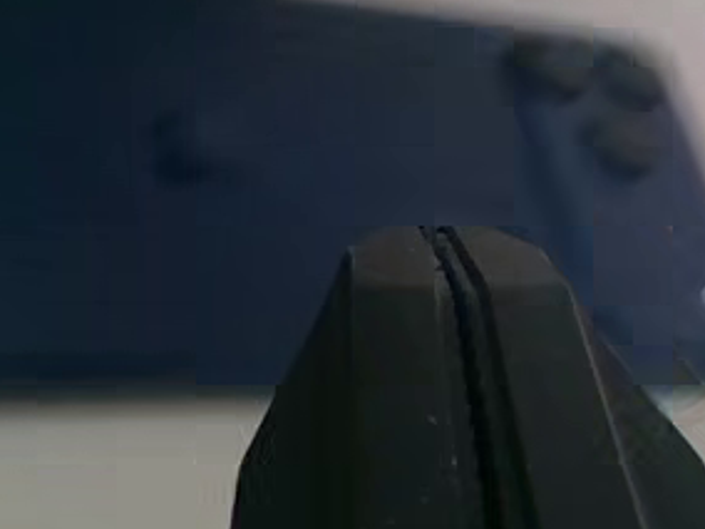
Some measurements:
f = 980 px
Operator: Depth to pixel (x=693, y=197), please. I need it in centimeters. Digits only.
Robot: 22.3
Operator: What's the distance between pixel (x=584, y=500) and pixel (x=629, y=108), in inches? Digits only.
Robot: 7.1
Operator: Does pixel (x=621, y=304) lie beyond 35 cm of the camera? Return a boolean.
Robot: False
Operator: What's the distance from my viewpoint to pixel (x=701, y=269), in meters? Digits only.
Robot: 0.214
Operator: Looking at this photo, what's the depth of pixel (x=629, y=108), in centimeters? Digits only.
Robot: 22.8
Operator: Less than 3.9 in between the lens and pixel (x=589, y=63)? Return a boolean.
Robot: False
